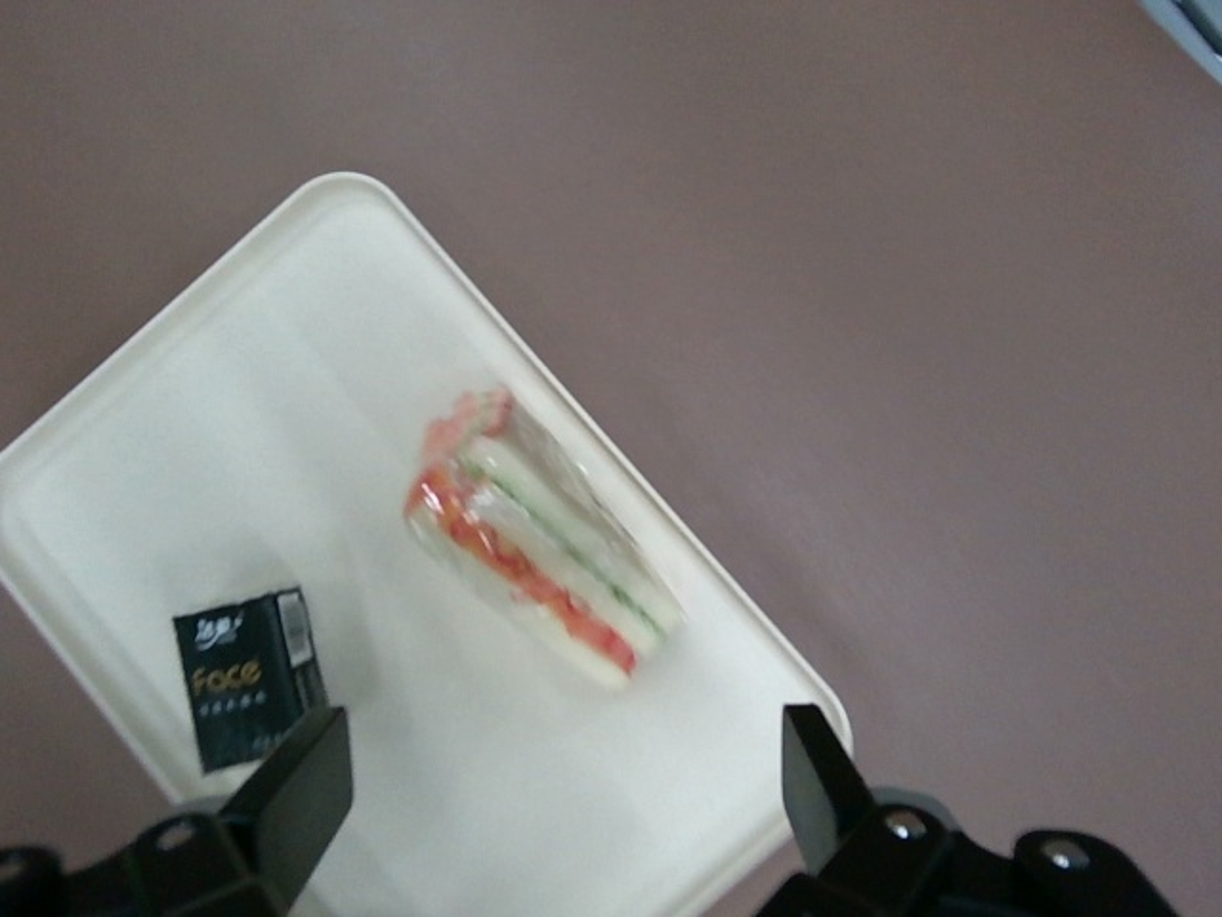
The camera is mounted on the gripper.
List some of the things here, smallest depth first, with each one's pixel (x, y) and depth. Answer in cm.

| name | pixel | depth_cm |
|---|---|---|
| wrapped sandwich | [493, 490] | 27.0 |
| small black box | [251, 669] | 32.4 |
| white tray | [260, 432] | 35.9 |

